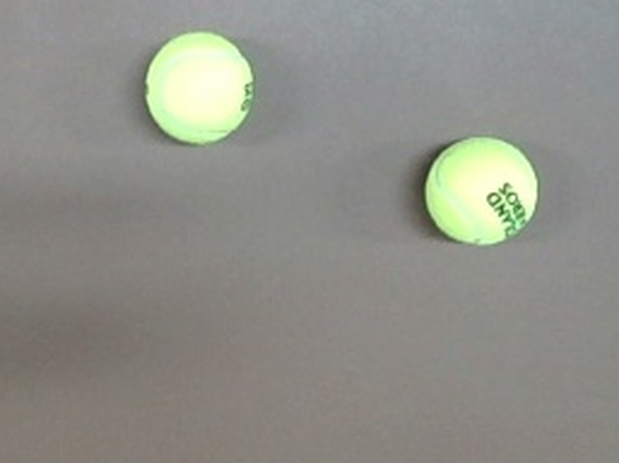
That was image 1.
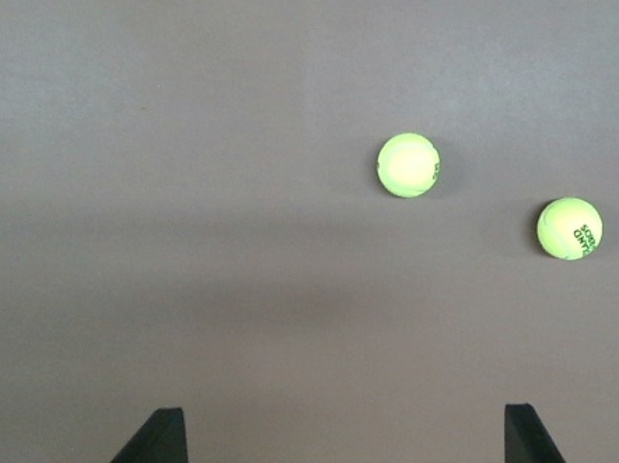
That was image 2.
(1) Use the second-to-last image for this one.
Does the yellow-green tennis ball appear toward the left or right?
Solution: left
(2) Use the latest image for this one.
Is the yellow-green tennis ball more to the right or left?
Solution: right
